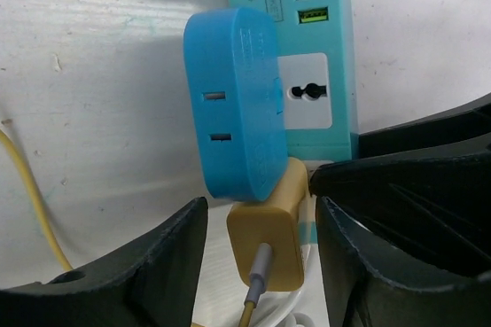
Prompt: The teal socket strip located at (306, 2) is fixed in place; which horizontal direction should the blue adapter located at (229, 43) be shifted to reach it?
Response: right

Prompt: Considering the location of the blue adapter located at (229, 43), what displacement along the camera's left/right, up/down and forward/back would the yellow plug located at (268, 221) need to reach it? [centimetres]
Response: left: 1.1, up: 5.8, back: 2.5

